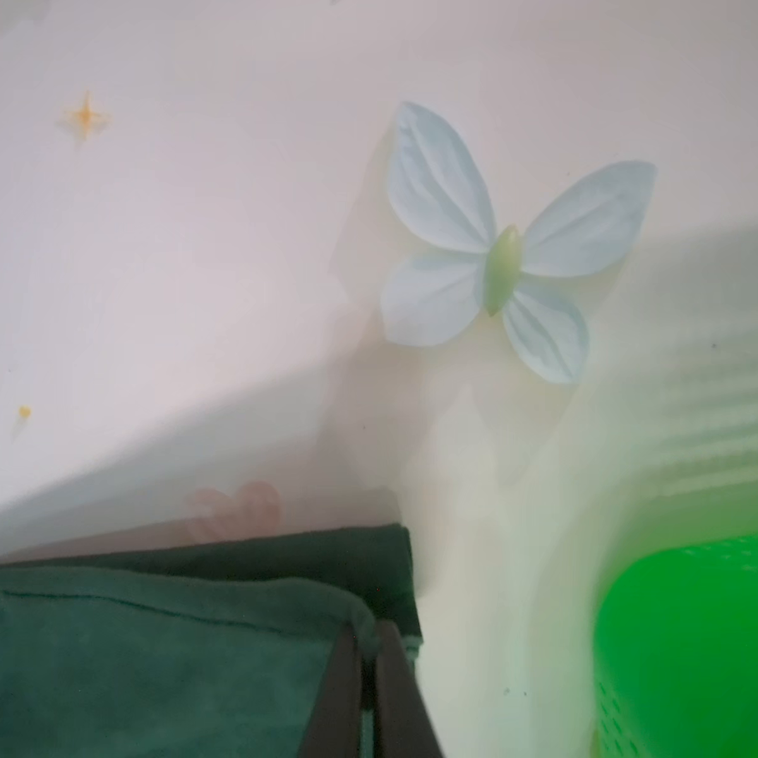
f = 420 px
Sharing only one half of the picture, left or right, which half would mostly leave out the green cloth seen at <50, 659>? Right.
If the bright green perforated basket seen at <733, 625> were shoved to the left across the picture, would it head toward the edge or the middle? The middle.
